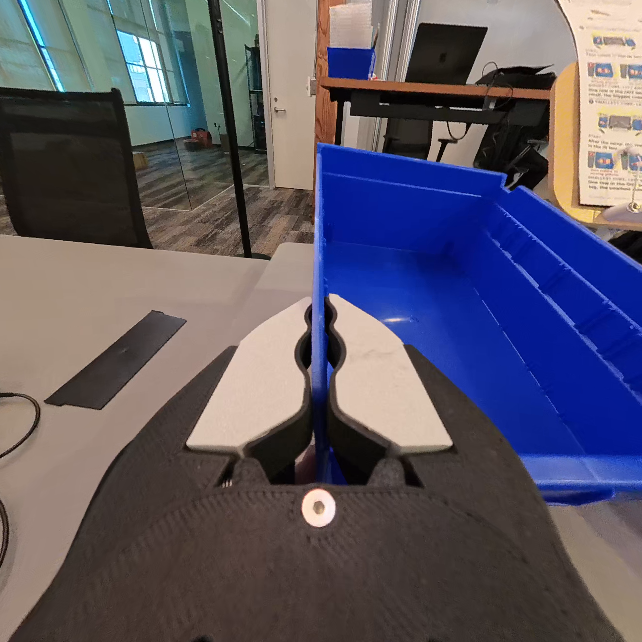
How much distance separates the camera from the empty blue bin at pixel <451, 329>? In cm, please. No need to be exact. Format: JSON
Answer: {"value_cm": 26}
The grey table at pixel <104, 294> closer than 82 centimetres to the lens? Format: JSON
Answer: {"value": true}
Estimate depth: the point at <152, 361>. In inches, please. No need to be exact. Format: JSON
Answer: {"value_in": 16}
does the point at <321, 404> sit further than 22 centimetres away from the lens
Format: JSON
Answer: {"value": false}
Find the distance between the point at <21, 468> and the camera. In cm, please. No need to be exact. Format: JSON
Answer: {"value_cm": 28}
